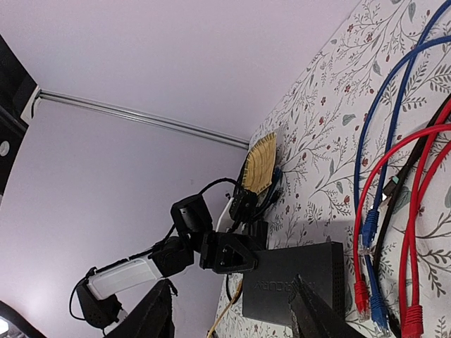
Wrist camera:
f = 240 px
The axial distance from the jaws to the red plug at (362, 299) is two inches.
To face the red plug at (362, 299) head-on, the hand should translate five inches to the right and four inches down.
